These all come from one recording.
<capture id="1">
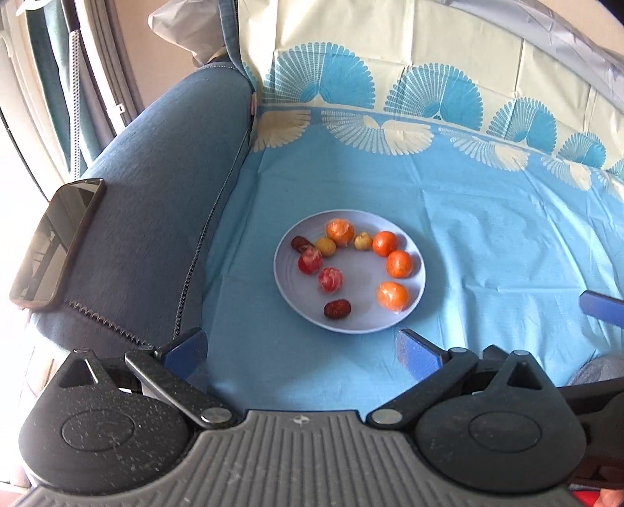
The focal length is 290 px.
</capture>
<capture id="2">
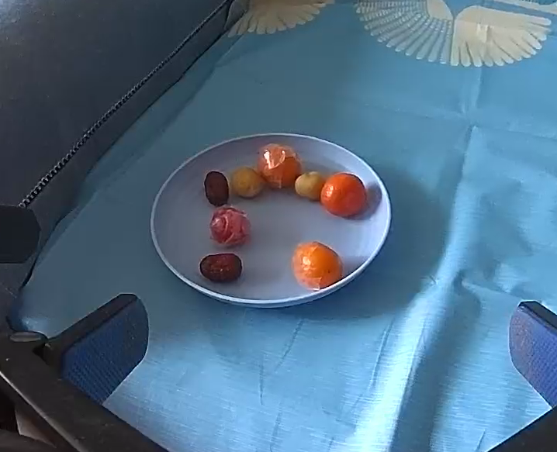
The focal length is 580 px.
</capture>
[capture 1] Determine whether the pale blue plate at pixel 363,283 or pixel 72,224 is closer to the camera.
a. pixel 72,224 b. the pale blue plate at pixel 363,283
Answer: a
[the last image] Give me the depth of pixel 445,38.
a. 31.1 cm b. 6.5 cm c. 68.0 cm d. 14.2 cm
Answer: c
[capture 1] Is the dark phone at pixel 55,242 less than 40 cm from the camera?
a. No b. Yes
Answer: b
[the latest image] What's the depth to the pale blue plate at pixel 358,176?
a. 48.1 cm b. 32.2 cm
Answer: a
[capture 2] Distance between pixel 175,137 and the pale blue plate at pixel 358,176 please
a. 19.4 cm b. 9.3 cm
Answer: a
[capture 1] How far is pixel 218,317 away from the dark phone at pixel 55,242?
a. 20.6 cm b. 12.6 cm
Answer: a
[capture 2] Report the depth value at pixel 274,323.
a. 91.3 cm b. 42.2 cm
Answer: b
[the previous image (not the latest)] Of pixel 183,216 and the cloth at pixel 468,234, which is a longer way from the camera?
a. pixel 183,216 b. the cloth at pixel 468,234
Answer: b
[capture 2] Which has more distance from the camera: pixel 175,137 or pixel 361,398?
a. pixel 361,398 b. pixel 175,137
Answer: b
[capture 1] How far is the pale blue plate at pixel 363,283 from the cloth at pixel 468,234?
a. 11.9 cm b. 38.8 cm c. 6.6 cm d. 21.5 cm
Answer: d
